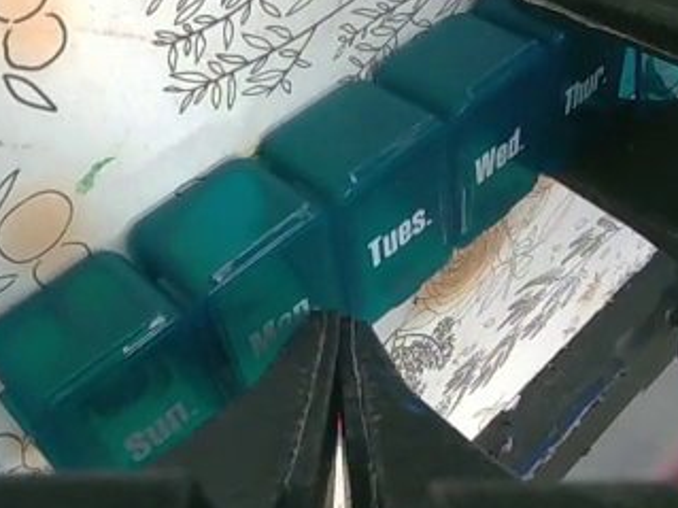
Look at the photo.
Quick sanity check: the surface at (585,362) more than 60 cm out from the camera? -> No.
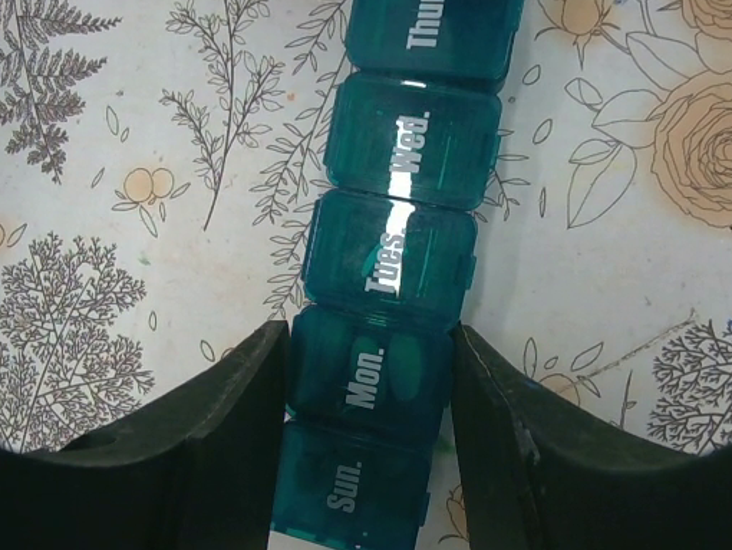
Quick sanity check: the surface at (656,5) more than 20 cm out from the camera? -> No.
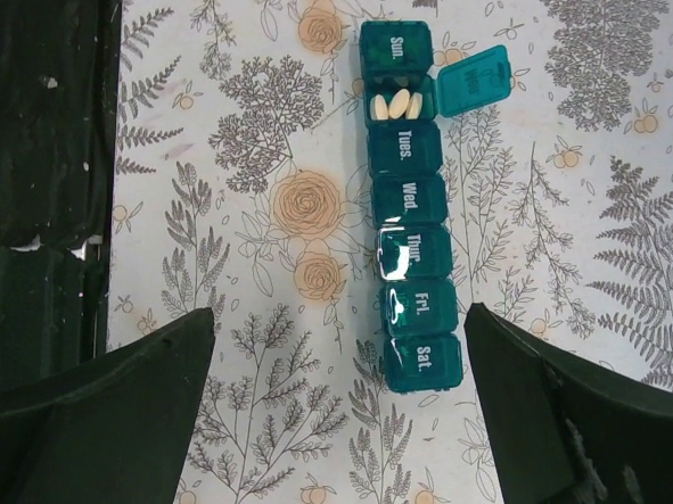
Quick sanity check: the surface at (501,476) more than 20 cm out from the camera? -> No.
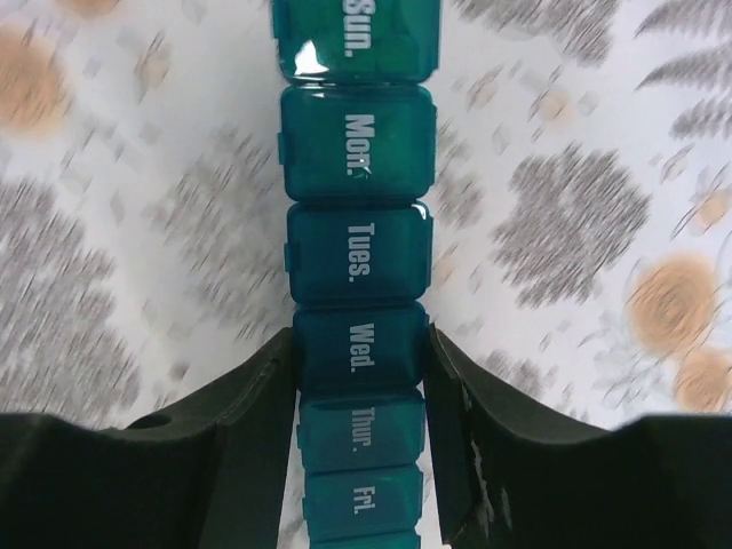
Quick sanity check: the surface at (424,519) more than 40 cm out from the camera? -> No.
